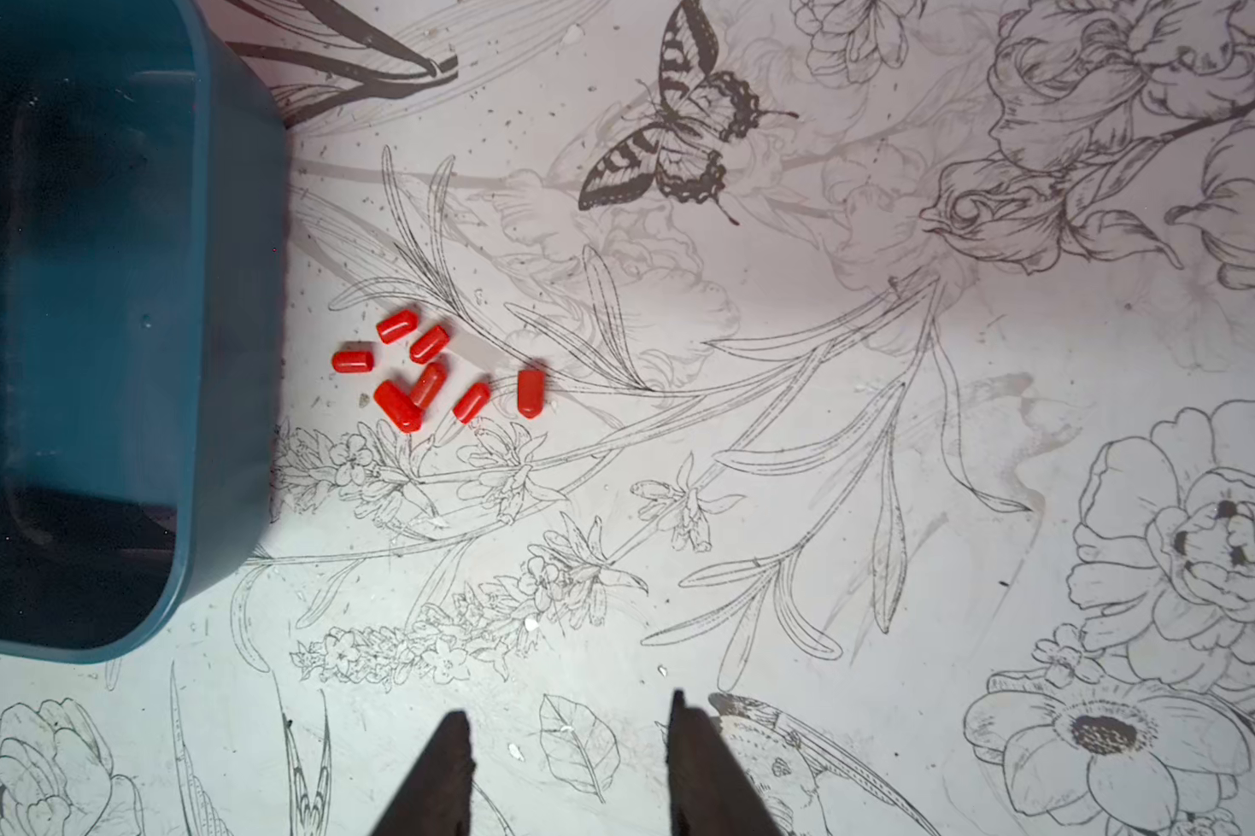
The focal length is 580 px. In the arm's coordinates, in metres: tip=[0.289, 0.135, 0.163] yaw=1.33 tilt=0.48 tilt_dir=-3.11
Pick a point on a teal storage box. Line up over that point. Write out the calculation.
Teal storage box: pixel (54, 140)
Spot straight below the gripper: (626, 540)
Error right in the picture: about -0.274 m
Error up in the picture: about 0.172 m
Picture right, in the arm's axes = (cos(yaw), sin(yaw)) = (cos(1.33), sin(1.33)) = (0.238, 0.971)
Picture up, in the arm's axes = (-sin(yaw), cos(yaw)) = (-0.971, 0.238)
Move = error right * picture right + error up * picture up = -0.274 * (0.238, 0.971) + 0.172 * (-0.971, 0.238) = (-0.232, -0.225) m
Target = tip + move = (0.289, 0.135) + (-0.232, -0.225) = (0.057, -0.090) m
Distance to move = sqrt((-0.232)^2 + (-0.225)^2) = 0.323 m
Lined up to begin with (within 0.02 m)? 0.323 >= 0.02, so no
